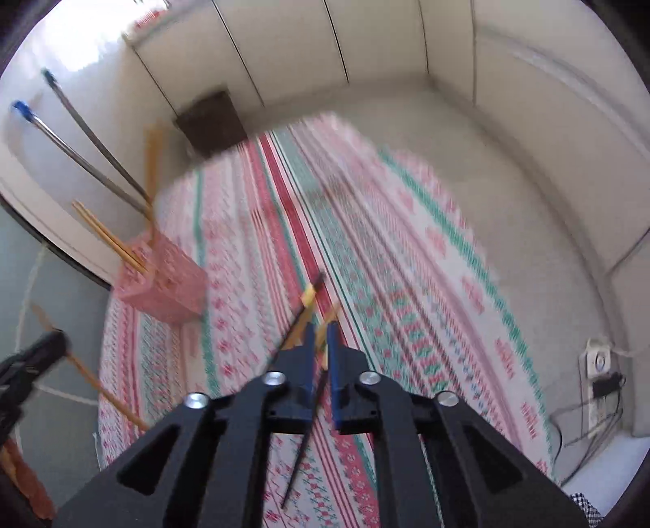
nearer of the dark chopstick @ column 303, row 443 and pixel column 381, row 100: the dark chopstick @ column 303, row 443
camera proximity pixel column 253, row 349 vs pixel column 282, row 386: pixel column 282, row 386
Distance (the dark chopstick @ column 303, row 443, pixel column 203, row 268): 26.0cm
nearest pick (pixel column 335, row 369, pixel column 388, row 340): pixel column 335, row 369
